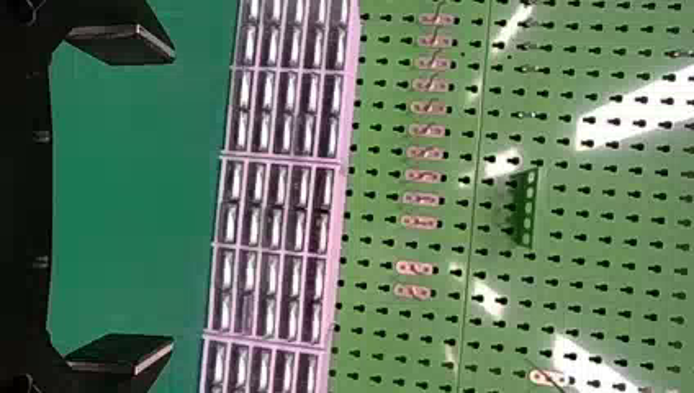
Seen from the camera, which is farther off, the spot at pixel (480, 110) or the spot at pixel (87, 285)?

the spot at pixel (480, 110)

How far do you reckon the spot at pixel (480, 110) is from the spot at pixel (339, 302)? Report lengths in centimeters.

about 51.4 cm

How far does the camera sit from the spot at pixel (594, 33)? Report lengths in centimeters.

about 73.9 cm

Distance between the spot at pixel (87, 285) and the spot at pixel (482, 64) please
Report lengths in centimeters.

about 78.6 cm

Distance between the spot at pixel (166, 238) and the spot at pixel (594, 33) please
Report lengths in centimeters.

about 91.3 cm

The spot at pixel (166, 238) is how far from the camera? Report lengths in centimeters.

about 50.1 cm

